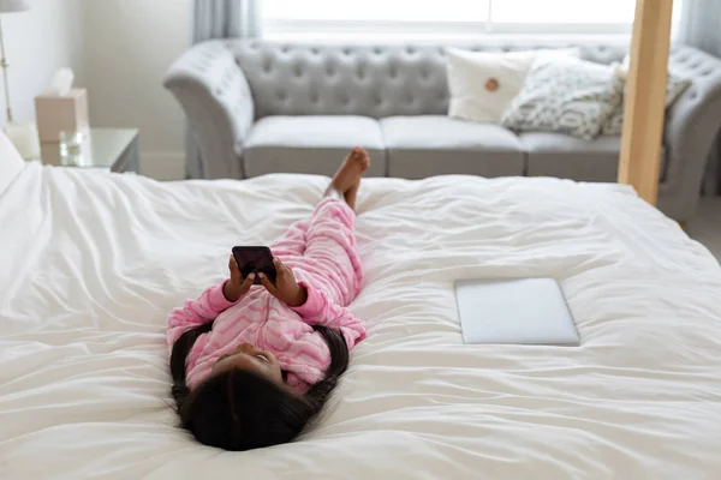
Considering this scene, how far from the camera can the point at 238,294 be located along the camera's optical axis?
1.95 m

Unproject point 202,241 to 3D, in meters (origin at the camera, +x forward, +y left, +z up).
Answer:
(2.45, 0.41, 0.00)

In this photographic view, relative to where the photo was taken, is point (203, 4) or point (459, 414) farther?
point (203, 4)

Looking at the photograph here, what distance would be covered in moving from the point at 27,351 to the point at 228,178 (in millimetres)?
2212

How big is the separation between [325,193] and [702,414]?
1.34 m

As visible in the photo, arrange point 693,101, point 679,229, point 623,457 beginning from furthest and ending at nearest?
point 693,101 → point 679,229 → point 623,457

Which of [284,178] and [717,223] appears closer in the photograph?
[284,178]

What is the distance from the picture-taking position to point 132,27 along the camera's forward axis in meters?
4.78

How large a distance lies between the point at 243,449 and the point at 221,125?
2.51 metres

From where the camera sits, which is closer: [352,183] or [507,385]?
[507,385]

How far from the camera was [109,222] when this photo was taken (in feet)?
8.08

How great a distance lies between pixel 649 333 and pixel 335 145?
2.27m

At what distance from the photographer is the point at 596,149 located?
3.95 m

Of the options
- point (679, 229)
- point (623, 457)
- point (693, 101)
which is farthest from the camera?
point (693, 101)

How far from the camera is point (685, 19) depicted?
452 cm

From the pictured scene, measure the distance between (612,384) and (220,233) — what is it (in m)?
1.21

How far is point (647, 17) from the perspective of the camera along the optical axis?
3.26 meters

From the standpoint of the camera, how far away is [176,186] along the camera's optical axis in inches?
109

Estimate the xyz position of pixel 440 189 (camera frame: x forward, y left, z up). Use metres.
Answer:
(2.72, -0.23, 0.15)

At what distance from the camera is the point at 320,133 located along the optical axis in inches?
159

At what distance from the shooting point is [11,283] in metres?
2.09

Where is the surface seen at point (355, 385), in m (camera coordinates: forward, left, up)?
(1.70, 0.01, -0.26)

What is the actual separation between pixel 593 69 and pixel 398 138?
3.13 feet
